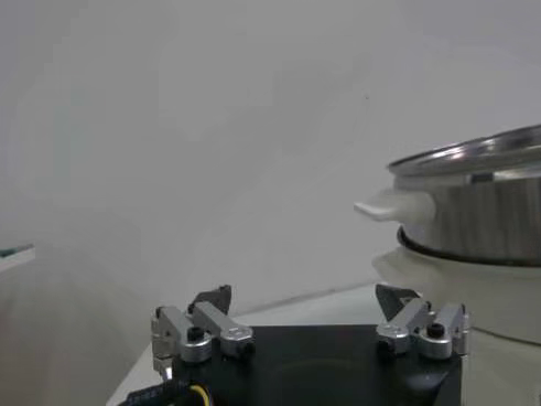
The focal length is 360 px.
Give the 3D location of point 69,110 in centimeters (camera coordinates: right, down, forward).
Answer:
(-34.9, -16.0, 64.5)

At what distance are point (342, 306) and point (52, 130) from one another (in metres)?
0.583

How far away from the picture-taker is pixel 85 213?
0.663 m

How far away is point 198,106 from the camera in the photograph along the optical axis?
2.080 feet

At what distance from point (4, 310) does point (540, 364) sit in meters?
0.826

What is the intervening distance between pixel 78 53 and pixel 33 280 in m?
0.418

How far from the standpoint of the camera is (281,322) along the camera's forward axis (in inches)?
22.71

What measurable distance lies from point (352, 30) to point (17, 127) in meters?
0.606

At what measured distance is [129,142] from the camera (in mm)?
646

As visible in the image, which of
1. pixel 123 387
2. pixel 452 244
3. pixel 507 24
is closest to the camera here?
pixel 452 244

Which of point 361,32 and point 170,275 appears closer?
point 361,32

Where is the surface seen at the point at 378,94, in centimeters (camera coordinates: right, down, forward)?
(18.6, -18.5, 61.8)

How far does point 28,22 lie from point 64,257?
409 millimetres

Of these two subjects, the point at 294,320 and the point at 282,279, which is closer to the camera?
the point at 294,320

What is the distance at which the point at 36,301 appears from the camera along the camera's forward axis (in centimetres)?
68.7

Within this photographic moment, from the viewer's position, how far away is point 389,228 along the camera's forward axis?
63.9 centimetres

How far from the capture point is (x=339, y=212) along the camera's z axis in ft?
2.104

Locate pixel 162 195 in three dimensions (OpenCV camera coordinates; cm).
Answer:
(-19.1, -1.2, 65.3)

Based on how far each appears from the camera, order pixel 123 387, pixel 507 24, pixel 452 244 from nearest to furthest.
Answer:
pixel 452 244, pixel 123 387, pixel 507 24

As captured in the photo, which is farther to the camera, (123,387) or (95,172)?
(95,172)

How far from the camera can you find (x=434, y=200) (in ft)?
0.859

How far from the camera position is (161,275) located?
0.669 meters

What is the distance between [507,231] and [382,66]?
0.467 m
